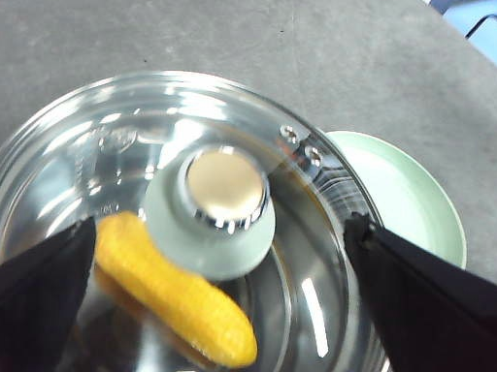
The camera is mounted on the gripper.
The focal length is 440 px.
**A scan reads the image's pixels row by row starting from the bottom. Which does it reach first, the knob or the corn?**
the corn

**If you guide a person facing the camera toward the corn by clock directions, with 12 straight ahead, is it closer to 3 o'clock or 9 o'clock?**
3 o'clock

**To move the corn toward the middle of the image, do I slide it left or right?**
right

